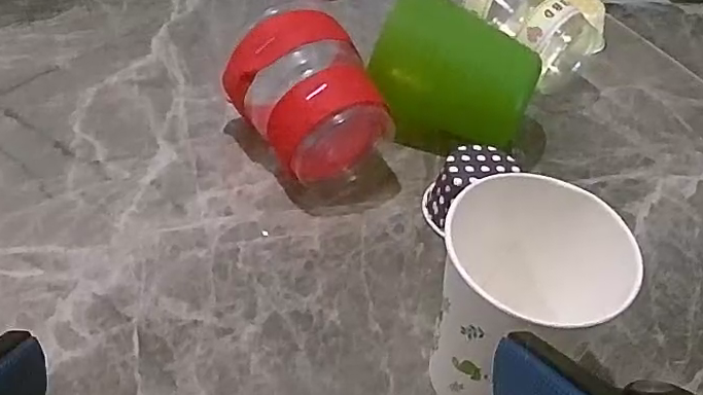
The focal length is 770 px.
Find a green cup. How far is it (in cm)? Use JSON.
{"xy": [453, 79], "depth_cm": 37.4}
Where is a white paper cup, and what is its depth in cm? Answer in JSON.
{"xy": [533, 251], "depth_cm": 27.3}
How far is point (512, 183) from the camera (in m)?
0.268
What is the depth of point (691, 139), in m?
0.422
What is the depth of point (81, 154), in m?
0.387
